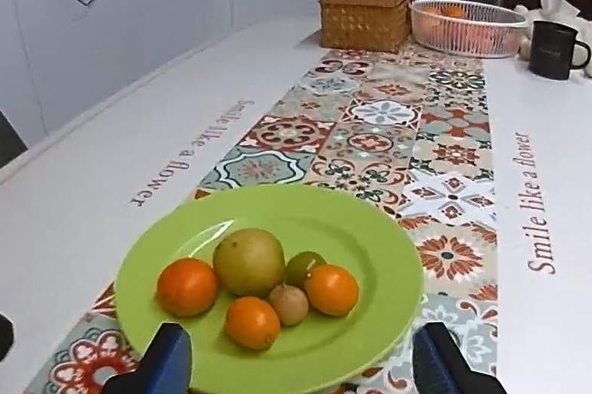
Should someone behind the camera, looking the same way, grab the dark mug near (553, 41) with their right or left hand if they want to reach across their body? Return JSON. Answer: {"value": "left"}
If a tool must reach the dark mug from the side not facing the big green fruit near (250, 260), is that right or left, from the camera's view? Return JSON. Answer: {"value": "right"}
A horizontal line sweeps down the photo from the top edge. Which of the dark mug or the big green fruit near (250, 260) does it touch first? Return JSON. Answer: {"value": "the dark mug"}
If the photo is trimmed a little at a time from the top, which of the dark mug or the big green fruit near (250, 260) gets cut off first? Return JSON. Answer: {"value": "the dark mug"}
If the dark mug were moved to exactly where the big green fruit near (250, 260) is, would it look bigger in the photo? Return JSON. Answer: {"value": "yes"}
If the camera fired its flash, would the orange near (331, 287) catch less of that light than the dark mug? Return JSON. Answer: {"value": "no"}
